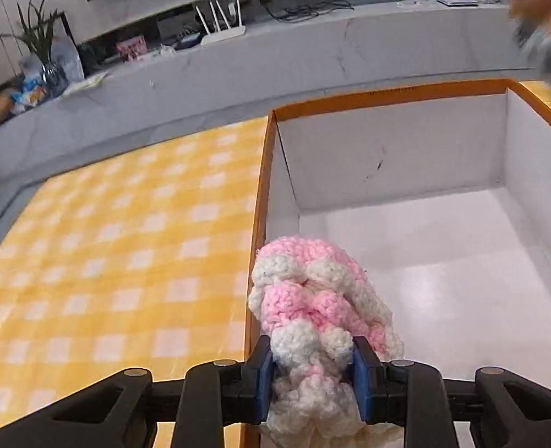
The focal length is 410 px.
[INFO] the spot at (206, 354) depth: 0.29 metres
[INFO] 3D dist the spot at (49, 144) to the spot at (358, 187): 2.01 metres
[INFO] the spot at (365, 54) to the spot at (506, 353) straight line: 1.56 metres
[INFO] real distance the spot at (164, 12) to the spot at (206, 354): 1.86 metres
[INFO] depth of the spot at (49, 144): 1.89 metres
